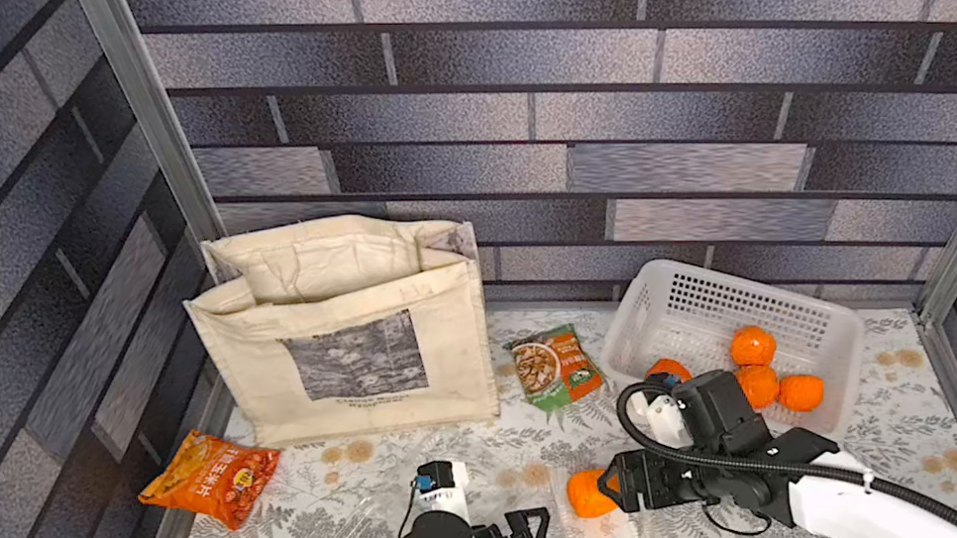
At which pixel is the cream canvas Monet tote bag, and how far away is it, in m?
(322, 327), 0.869 m
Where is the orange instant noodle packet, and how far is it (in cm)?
(221, 479), 97.4 cm
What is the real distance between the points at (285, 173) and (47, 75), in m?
0.327
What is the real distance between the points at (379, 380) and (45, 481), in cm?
39.7
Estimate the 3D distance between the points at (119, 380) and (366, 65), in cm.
52.2
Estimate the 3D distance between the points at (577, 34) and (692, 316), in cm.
47.8
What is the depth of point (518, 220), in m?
1.146
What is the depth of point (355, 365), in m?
0.961
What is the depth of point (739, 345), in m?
1.132
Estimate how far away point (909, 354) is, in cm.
117.2
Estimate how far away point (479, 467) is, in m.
1.043
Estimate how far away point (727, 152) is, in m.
1.058
